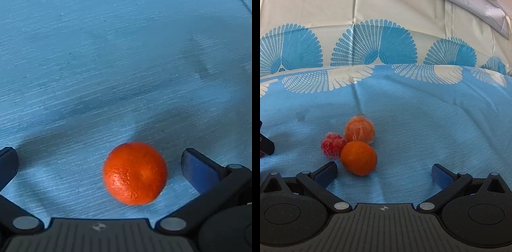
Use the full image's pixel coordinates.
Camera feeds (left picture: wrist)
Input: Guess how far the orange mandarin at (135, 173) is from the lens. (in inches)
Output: 4.9 in
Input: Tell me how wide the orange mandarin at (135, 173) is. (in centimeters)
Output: 3.5 cm
